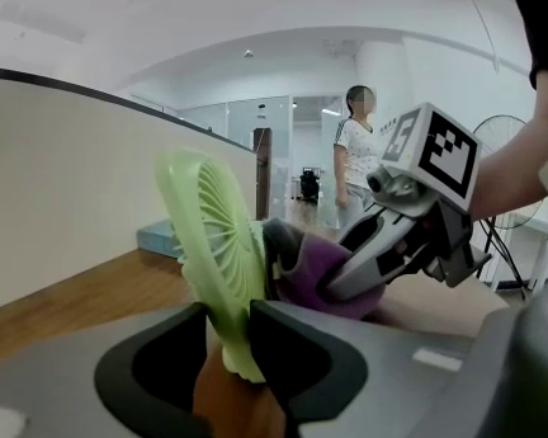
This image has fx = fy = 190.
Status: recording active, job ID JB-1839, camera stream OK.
Quick sanity check: the surface at [145, 324] more than 4.8in out from the camera? Return a boolean.
false

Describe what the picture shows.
In a bright office with glass partitions, a black gripper is at a light green object with a fan-like pattern, next to a purple and grey item and another gripping device with a black and white marker, while a person stands in the background.

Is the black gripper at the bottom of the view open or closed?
Partly closed, around the green object

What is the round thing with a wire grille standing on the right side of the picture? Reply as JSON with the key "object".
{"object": "fan"}

quick check: the surface at [64, 301] or the spot near [152, 238] closer to cam?
the surface at [64, 301]

Say which is more distant from the camera: the surface at [277, 146] or the surface at [246, 348].
the surface at [277, 146]

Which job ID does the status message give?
The job ID is JB-1839.

I want to know how far the surface at [145, 324] is from the spot near [152, 238].
10.1in

